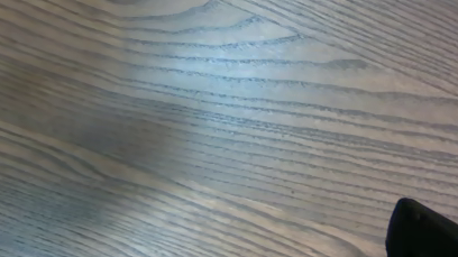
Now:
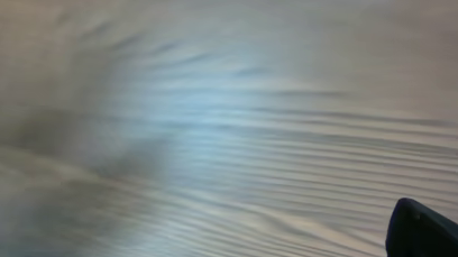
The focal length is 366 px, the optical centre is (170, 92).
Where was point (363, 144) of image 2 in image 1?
out of view
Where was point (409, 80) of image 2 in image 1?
out of view
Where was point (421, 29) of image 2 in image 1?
out of view
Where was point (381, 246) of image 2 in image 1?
on the gripper
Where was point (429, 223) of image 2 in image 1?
on the gripper
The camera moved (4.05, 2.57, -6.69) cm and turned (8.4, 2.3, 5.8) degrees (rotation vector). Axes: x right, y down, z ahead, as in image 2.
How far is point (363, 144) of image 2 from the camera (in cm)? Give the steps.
In image 1: out of view, so can't triangulate
Depth ≈ 33.5 cm
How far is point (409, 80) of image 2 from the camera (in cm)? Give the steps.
In image 1: out of view, so can't triangulate
Depth ≈ 34.8 cm
